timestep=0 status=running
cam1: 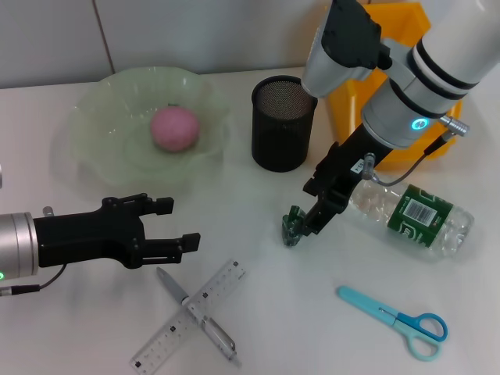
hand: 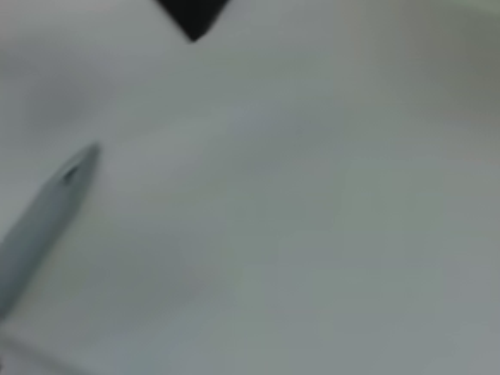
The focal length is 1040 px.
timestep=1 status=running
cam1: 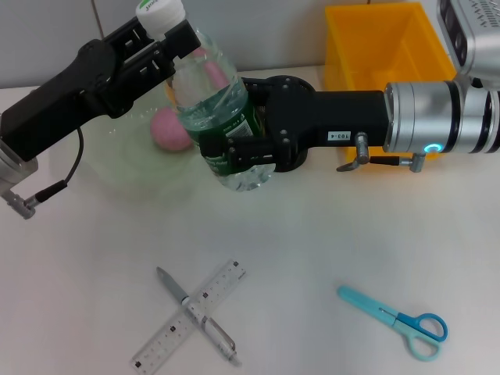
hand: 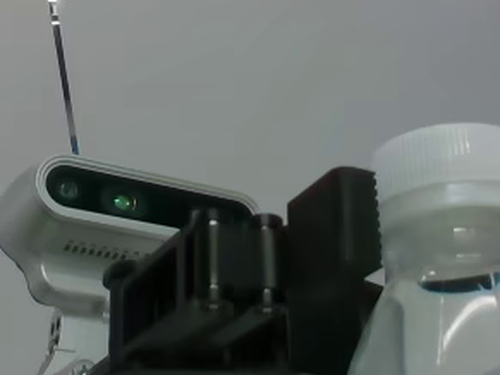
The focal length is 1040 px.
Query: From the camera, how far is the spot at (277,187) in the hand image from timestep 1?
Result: 0.748 m
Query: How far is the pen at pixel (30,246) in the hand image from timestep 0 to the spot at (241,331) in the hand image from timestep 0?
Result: 0.065 m
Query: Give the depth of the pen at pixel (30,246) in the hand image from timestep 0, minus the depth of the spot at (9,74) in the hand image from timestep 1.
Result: -0.423 m
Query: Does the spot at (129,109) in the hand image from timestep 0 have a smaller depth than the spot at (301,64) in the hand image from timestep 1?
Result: Yes
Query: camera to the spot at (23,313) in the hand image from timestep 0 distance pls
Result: 0.287 m
